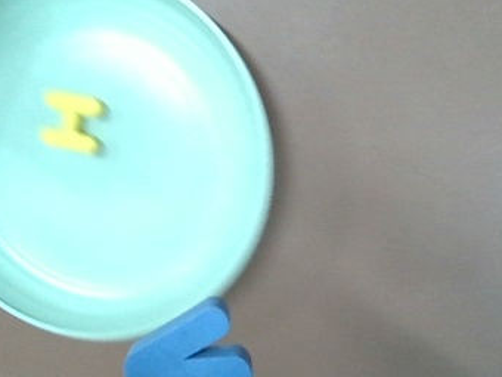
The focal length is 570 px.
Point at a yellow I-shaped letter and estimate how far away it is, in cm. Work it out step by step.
Pixel: (70, 136)
Opposite edges: (68, 148), (76, 93)
Size in pixels = √((76 − 68)² + (148 − 93)²) = 56 px
Real size ≈ 3.1 cm
Distance from the camera = focal length × real size / size in pixels = 570 × 3.1 / 56 = 31.6 cm
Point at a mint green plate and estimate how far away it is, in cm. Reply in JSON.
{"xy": [95, 218], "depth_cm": 32.8}
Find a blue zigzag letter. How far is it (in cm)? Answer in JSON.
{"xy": [174, 358], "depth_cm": 14.5}
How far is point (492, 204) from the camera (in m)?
0.302
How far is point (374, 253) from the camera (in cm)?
31.6
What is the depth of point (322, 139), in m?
0.307
